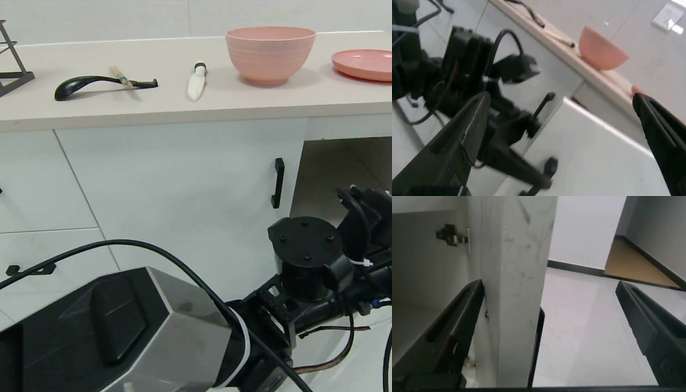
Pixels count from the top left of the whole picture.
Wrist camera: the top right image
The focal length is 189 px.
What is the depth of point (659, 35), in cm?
83.7
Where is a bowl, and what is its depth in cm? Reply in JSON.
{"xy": [602, 49], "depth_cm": 45.9}
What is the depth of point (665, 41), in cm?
82.7
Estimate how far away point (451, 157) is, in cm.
7.5
